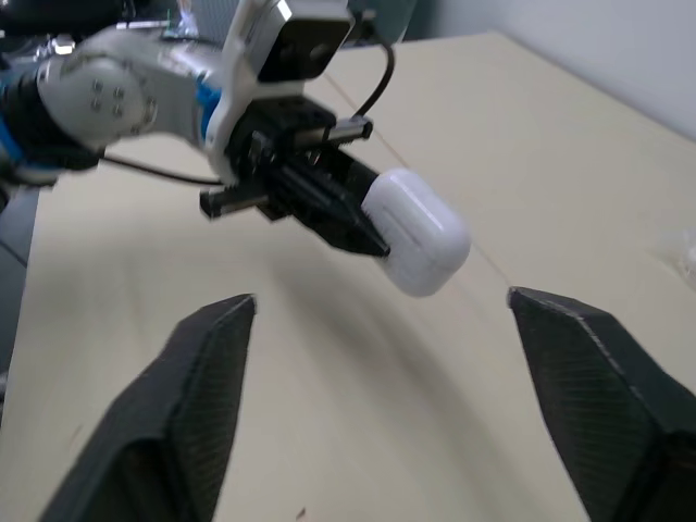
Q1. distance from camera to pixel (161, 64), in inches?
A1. About 9.2in.

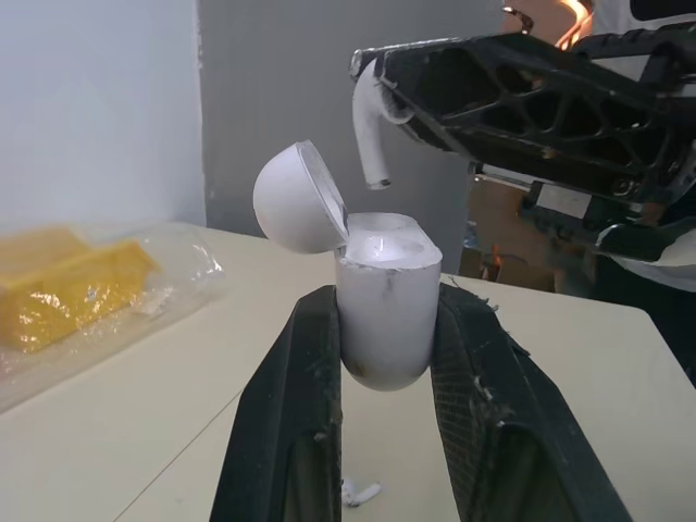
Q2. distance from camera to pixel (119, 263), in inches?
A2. About 17.5in.

